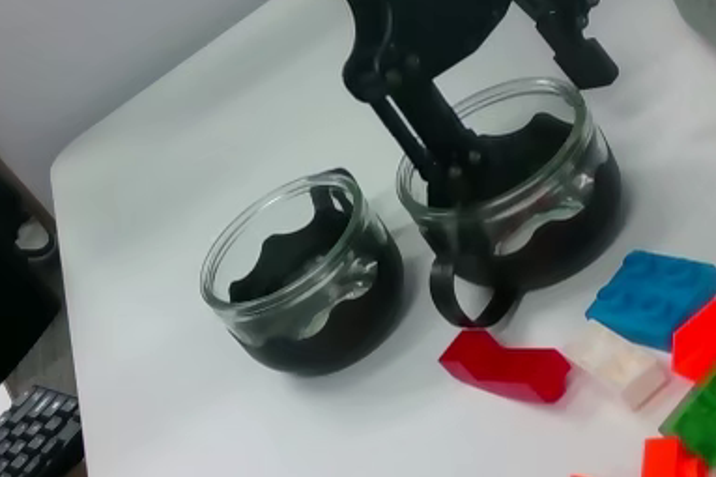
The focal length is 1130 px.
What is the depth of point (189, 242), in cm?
59.9
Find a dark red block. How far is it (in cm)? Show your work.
Location: (528, 375)
Opposite edges: (497, 393), (510, 348)
Apparent size = sqrt((510 - 497)**2 + (393 - 348)**2) = 47 px
Real size ~ 1.6 cm
Depth = focal length * real size / apparent size = 1130 * 1.6 / 47 = 38.5 cm
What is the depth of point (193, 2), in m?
0.821
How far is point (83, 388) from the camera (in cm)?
54.8
